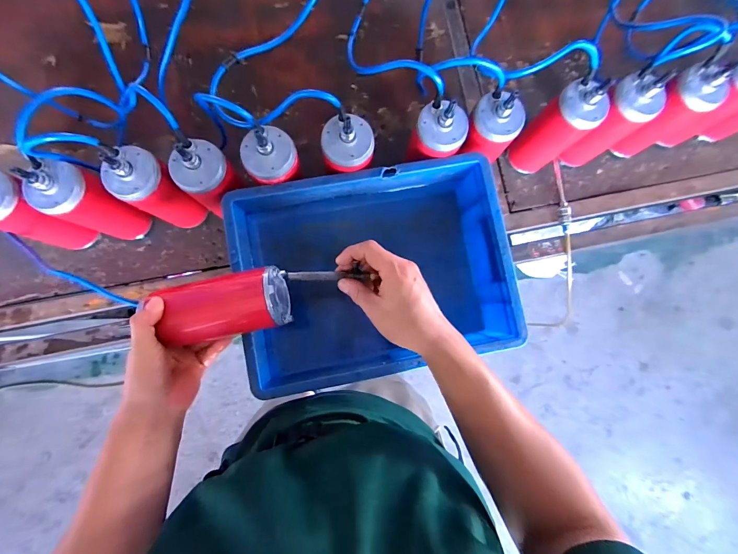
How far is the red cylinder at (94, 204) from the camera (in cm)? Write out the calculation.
Opposite edges: (20, 177), (152, 223)
True size ≈ 21.8 cm
Size in pixels = √((152 − 20)² + (223 − 177)²) = 140 px
Focal length ≈ 340 px
Distance from the camera = focal length × true size / size in pixels = 340 × 21.8 / 140 = 52.9 cm
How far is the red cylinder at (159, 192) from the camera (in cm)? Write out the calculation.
Opposite edges: (100, 158), (208, 212)
True size ≈ 19.0 cm
Size in pixels = √((208 − 100)² + (212 − 158)²) = 121 px
Distance from the camera = focal length × true size / size in pixels = 340 × 19.0 / 121 = 53.4 cm
